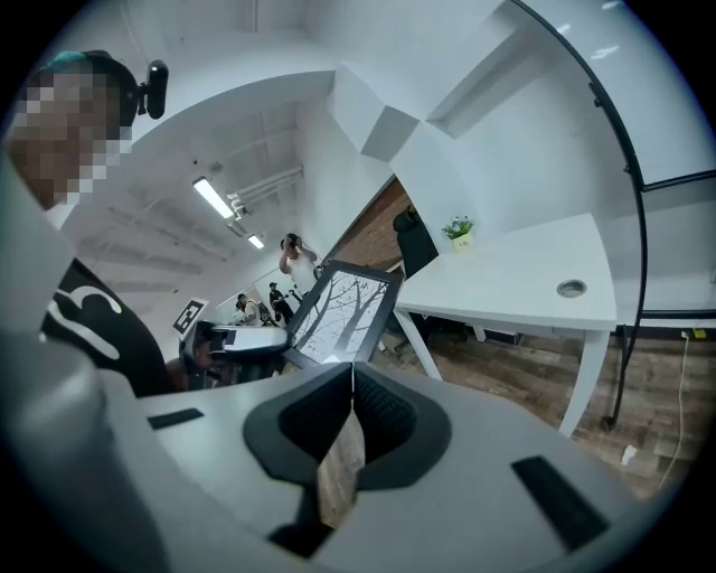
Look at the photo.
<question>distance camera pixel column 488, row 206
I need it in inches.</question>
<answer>27.8</answer>
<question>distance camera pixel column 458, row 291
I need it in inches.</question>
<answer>19.1</answer>
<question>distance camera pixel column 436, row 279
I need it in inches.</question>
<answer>26.4</answer>
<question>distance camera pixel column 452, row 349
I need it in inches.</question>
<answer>46.5</answer>
